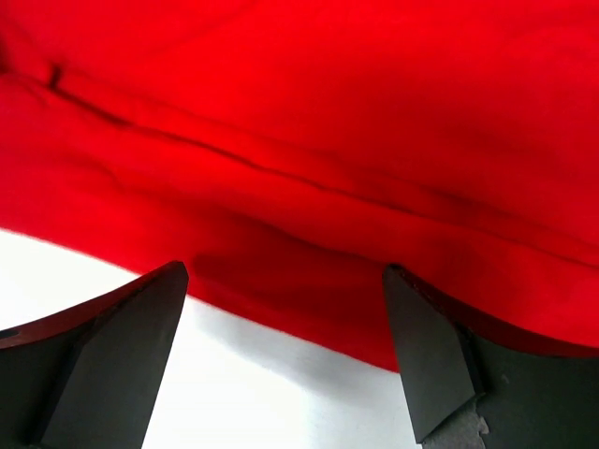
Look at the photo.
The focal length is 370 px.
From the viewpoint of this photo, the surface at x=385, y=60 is 12.8 cm away.
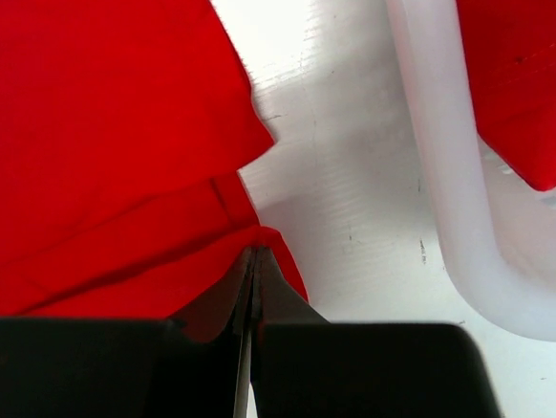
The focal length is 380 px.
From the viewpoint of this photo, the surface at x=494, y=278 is 9.5 cm away.
